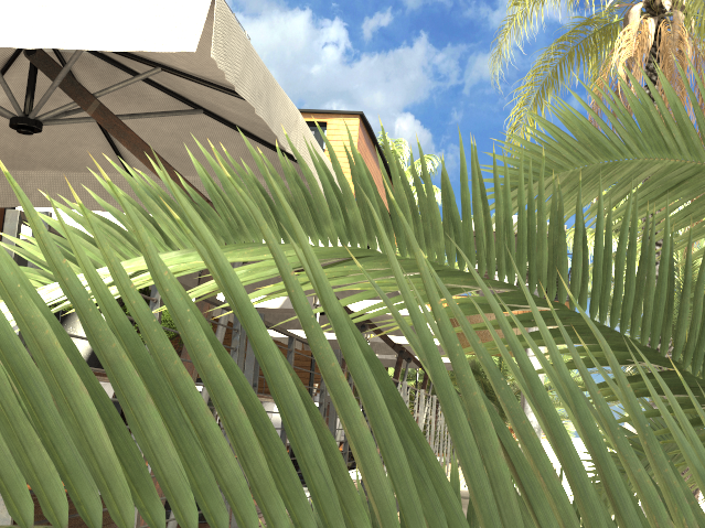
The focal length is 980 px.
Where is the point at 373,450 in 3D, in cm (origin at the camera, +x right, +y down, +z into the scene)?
(1, 12, 63)

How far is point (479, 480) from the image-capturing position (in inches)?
25.3

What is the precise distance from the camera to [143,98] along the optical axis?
15.8 feet

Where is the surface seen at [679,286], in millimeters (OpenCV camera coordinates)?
(5973, 404, 17522)

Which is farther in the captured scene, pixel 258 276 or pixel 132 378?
pixel 258 276

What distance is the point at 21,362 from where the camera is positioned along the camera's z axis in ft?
1.99

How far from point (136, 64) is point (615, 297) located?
3.39 m

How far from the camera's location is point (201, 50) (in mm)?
3760

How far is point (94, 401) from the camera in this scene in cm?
62

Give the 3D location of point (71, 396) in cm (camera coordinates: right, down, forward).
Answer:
(-17, 8, 60)

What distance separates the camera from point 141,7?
3.01 meters

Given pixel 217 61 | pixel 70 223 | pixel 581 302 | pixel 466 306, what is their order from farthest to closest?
pixel 70 223
pixel 217 61
pixel 581 302
pixel 466 306

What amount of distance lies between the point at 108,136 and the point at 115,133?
938 millimetres

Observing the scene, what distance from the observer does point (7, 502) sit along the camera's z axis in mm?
555

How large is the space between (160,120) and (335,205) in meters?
3.41

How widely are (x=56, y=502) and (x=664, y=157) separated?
2200 millimetres

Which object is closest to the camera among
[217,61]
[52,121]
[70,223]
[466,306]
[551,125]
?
[466,306]

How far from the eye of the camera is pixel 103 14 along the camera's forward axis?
9.91 feet

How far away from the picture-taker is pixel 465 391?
0.68 m

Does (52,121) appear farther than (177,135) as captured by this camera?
No

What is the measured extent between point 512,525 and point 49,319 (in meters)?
0.33

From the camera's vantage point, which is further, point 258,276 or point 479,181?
point 479,181

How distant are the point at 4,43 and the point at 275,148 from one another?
6.90ft
